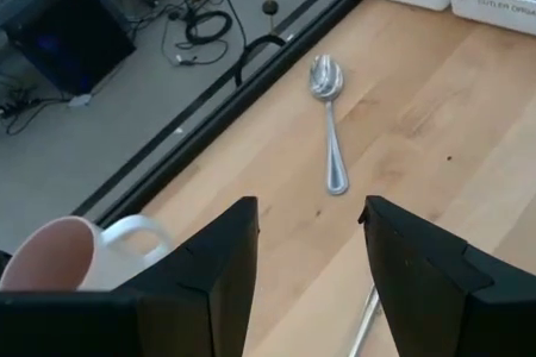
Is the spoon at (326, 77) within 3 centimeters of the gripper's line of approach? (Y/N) N
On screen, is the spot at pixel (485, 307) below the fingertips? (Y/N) Y.
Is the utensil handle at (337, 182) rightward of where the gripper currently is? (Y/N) Y
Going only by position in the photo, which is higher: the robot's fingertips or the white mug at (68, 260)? In the photo, the robot's fingertips appear higher than the white mug at (68, 260).
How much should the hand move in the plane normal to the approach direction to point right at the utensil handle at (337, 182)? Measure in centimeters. It's 5.0 centimeters right and 9.9 centimeters down.
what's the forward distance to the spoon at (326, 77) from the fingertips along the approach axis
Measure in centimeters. About 34.4 centimeters along the axis.
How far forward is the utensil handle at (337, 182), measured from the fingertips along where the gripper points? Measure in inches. Still 9.5 inches.
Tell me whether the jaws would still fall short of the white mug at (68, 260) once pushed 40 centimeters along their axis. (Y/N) N
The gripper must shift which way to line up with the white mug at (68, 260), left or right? left
